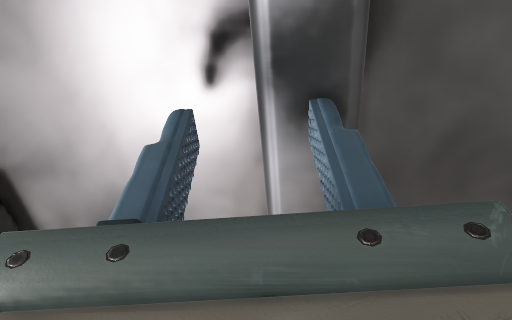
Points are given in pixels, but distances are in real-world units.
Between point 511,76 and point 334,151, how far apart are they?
5.19 inches

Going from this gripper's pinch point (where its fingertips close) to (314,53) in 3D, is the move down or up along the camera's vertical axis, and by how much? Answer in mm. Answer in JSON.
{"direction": "up", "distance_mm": 27}

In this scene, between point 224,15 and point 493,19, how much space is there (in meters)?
0.128

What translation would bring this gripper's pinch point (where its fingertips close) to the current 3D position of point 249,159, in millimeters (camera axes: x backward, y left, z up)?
(-51, 2, -16)

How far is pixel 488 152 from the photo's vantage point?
8.40 inches

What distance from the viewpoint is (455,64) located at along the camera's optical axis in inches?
7.21

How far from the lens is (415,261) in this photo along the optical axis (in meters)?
0.065

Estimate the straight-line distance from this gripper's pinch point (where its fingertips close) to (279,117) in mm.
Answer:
13

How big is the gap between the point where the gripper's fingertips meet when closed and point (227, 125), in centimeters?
4.1

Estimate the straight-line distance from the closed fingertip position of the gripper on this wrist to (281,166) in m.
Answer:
0.028

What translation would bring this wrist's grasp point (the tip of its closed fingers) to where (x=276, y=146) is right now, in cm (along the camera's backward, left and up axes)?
(-0.8, -1.1, -1.0)

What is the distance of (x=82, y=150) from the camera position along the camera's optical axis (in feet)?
0.688

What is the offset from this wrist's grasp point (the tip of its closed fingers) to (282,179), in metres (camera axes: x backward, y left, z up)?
(-0.019, -0.015, -0.026)

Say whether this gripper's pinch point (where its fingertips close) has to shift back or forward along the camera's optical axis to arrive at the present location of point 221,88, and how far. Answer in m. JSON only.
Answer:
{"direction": "forward", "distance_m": 0.026}

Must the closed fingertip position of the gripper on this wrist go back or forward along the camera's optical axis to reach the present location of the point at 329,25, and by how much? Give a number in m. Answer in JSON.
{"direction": "back", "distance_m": 0.023}

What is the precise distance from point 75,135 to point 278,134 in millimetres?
119

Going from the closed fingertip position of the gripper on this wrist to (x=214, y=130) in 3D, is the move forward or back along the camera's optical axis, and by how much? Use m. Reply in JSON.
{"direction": "forward", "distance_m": 0.040}

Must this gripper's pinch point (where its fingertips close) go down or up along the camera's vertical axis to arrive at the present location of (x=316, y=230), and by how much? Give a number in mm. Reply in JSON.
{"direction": "down", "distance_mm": 31}

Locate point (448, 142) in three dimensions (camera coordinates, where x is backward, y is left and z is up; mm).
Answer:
(-209, -112, 10)

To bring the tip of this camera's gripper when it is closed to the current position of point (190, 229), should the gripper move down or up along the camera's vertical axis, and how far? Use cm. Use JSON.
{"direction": "down", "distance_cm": 3.1}
